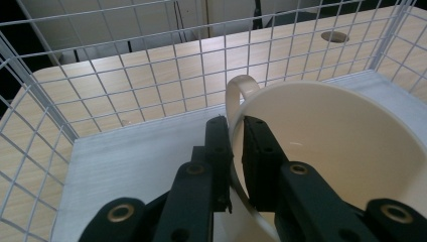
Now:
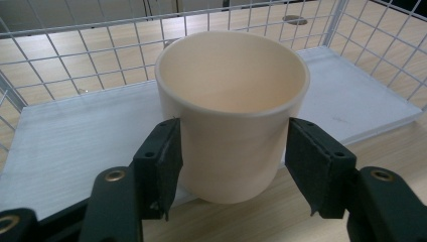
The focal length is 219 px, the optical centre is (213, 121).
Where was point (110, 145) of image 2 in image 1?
[153, 184]
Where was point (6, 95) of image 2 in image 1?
[62, 130]
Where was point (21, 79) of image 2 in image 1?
[72, 108]
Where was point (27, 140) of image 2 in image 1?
[79, 175]
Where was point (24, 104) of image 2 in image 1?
[75, 135]
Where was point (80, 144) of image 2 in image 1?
[125, 181]
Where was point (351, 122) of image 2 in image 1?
hidden
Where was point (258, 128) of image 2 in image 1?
hidden
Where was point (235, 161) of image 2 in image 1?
hidden
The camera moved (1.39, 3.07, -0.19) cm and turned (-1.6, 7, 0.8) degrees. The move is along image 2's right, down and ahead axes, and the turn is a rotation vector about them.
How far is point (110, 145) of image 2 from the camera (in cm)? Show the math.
In image 1: (153, 184)
Lens distortion: small
With the camera's turn undone = (153, 184) rotated by (1.6, -7, -0.8) degrees = (125, 181)
Disparity in y = 181 - 145 = 36 px
Pixels from centre = 181 - 121 = 60 px
Depth = (focal length * move down - pixels from centre * move ahead) / disparity = (219 * 3.07 - 60 * (-0.19)) / 36 = (672.33 - (-11.4)) / 36 = 683.73 / 36 = 19.0 cm
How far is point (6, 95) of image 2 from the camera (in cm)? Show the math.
In image 1: (62, 130)
Lens distortion: small
With the camera's turn undone = (62, 130) rotated by (1.6, -7, -0.8) degrees = (19, 127)
Disparity in y = 127 - 95 = 32 px
Pixels from centre = 127 - 121 = 6 px
Depth = (focal length * move down - pixels from centre * move ahead) / disparity = (219 * 3.07 - 6 * (-0.19)) / 32 = (672.33 - (-1.14)) / 32 = 673.47 / 32 = 21.0 cm
